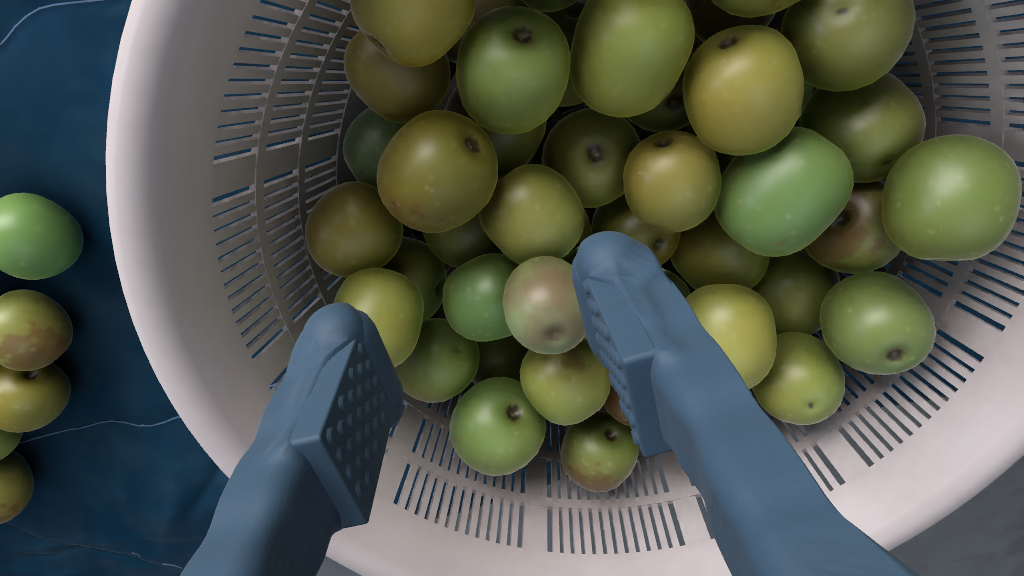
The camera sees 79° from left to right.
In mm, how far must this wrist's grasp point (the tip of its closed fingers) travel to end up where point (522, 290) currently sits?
43

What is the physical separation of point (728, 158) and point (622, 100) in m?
0.057

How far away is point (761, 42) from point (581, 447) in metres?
0.145

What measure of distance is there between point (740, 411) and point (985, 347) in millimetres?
163

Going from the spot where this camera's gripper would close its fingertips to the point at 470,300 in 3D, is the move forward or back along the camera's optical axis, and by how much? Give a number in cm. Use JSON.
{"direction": "forward", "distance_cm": 6.1}

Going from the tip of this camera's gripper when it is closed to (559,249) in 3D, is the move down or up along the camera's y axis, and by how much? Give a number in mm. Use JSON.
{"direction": "up", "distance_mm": 21}

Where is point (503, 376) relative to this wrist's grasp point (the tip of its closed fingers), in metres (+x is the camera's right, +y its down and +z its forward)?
(0.003, 0.025, 0.106)

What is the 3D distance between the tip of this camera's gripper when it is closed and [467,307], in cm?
6.3

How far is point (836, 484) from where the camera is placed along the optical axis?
8.67 inches

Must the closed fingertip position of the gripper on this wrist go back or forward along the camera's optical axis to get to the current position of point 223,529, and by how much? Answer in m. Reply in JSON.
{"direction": "back", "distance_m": 0.045}

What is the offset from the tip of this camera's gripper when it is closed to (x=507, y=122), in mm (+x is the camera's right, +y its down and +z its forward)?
(5, -54, 34)

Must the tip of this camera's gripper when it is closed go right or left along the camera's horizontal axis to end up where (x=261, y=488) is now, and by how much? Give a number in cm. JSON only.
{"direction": "left", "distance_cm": 3.2}

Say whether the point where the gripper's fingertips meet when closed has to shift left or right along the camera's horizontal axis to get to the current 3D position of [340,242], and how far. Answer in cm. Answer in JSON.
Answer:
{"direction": "left", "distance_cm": 4.6}

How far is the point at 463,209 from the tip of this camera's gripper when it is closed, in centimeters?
5.1

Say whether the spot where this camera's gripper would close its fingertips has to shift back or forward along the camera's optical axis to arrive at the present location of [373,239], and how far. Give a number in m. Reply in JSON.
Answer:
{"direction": "forward", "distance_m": 0.056}

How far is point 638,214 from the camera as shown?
0.192 m

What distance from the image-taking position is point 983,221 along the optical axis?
16.5 cm

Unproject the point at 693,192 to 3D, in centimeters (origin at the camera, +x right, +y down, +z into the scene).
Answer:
(5.3, -2.8, 18.1)

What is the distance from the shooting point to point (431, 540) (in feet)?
0.708

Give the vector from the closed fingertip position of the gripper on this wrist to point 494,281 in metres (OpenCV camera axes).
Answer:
(0.001, -0.011, 0.060)
